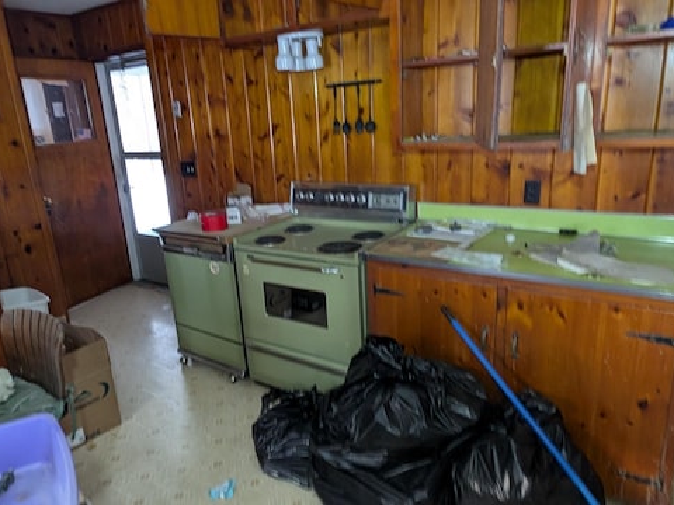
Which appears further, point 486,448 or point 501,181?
point 501,181

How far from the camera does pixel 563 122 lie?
2003mm

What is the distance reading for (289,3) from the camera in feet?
8.29

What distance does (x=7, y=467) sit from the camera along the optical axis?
107 centimetres

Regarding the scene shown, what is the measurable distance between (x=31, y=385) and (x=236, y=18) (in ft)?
7.00

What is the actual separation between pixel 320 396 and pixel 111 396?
1.07 metres

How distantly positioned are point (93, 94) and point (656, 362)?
13.5ft

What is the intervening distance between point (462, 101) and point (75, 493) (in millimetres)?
2231

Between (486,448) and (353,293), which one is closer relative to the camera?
(486,448)

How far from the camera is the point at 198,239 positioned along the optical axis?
8.88ft

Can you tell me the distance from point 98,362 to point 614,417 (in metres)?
2.19

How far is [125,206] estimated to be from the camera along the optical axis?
438 centimetres

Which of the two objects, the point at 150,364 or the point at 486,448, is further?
the point at 150,364

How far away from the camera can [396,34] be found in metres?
2.27

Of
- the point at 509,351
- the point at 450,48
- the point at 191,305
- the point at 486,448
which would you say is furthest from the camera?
the point at 191,305

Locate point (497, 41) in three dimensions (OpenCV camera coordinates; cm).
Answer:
(61, -81, 196)

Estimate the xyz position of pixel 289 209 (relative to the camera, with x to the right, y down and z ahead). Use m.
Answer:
(-0.30, -0.27, 3.07)

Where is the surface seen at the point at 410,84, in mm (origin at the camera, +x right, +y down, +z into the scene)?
(349, -805, 2414)

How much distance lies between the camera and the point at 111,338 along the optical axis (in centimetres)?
347

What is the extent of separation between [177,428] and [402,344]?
4.00ft

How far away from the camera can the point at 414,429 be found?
67.0 inches

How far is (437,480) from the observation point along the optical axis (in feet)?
5.58

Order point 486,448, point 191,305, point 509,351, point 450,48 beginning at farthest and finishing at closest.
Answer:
point 191,305 > point 450,48 > point 509,351 > point 486,448
